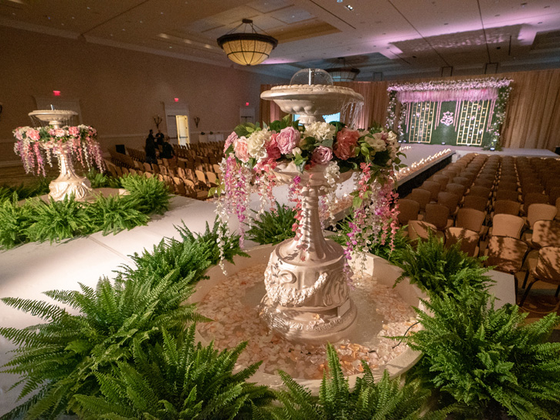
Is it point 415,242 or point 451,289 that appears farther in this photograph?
point 415,242

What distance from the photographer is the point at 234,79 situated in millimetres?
17800

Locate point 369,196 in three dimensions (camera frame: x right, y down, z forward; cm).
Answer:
(54, -8, 178)

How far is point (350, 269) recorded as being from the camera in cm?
196

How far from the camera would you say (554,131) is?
13226 mm

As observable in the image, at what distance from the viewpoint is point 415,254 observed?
2.54 m

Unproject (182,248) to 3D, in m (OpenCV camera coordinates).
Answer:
(-0.86, 0.35, 2.68)

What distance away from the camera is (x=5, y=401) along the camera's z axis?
1462 mm

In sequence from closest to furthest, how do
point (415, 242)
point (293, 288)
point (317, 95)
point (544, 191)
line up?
point (317, 95)
point (293, 288)
point (415, 242)
point (544, 191)

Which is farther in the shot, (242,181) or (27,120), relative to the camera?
(27,120)

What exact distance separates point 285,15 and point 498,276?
31.5 ft

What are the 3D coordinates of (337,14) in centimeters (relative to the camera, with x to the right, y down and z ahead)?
(153, -520, 787)

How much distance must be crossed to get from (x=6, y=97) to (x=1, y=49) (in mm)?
1510

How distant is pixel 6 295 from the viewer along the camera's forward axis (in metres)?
2.35

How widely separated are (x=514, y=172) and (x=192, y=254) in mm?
8735

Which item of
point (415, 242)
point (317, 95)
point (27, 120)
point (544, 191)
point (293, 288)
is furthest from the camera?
point (27, 120)

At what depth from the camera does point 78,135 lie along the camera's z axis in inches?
167

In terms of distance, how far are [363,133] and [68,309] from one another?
7.85 ft

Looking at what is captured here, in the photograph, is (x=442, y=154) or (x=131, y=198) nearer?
(x=131, y=198)

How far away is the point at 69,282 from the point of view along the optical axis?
2.57 metres

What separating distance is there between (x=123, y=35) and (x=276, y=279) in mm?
12854

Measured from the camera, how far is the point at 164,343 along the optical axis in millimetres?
1523

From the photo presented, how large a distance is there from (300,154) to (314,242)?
699 millimetres
